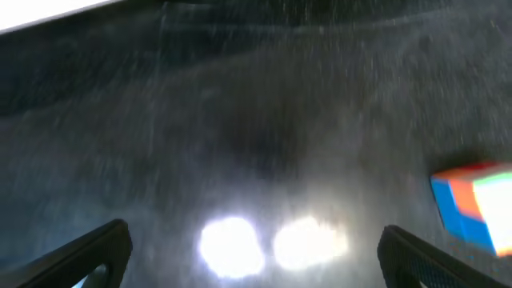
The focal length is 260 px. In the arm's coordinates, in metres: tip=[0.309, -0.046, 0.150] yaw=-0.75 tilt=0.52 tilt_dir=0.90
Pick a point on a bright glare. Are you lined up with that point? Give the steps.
Bright glare: at (230, 250)
Going straight down, the gripper lands at: (263, 183)
Gap right in the picture ≈ -0.030 m
Gap up in the picture ≈ -0.063 m
Picture right, in the arm's axes = (cos(yaw), sin(yaw)) = (cos(-0.75), sin(-0.75)) = (0.732, -0.682)
Picture up, in the arm's axes = (-sin(yaw), cos(yaw)) = (0.682, 0.732)
Move = gap right × picture right + gap up × picture up = -0.030 × (0.732, -0.682) + (-0.063) × (0.682, 0.732) = (-0.065, -0.026) m
Target = tip + move = (0.309, -0.046) + (-0.065, -0.026) = (0.244, -0.072) m
Length of the move = √((-0.065)² + (-0.026)²) = 0.070 m
Lined up (within 0.02 m)? 0.070 ≥ 0.02, so no
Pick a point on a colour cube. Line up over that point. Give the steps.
Colour cube: at (472, 188)
Going straight down, the gripper lands at: (263, 183)
Gap right in the picture ≈ 0.157 m
Gap up in the picture ≈ 0.005 m
Picture right, in the arm's axes = (cos(yaw), sin(yaw)) = (cos(-0.75), sin(-0.75)) = (0.732, -0.682)
Picture up, in the arm's axes = (-sin(yaw), cos(yaw)) = (0.682, 0.732)
Move = gap right × picture right + gap up × picture up = 0.157 × (0.732, -0.682) + 0.005 × (0.682, 0.732) = (0.118, -0.103) m
Target = tip + move = (0.309, -0.046) + (0.118, -0.103) = (0.427, -0.149) m
Length of the move = √(0.118² + (-0.103)²) = 0.157 m
Lined up to begin with (within 0.02 m)? 0.157 ≥ 0.02, so no
